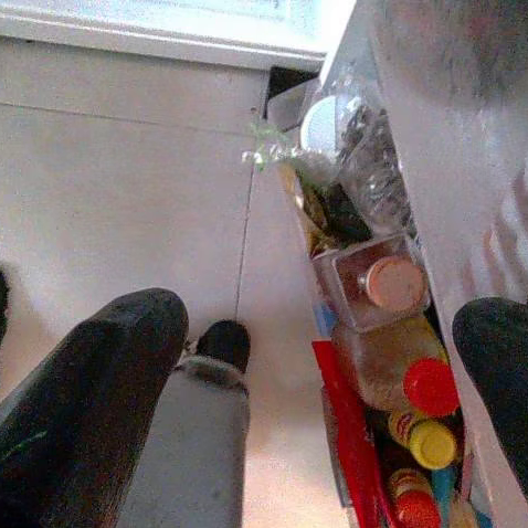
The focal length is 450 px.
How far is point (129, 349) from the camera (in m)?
0.07
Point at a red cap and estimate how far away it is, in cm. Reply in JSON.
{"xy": [416, 513], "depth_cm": 33.6}
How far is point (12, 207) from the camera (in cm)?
60.6
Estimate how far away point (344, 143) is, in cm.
37.7
